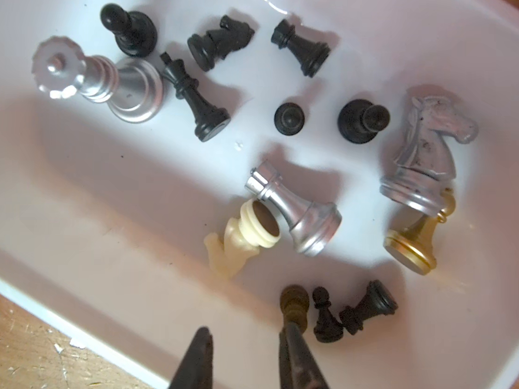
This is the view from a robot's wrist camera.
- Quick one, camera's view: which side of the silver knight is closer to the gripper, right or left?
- Left.
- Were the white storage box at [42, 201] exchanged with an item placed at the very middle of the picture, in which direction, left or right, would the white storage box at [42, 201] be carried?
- Right.
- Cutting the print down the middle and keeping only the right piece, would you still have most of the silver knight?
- Yes.
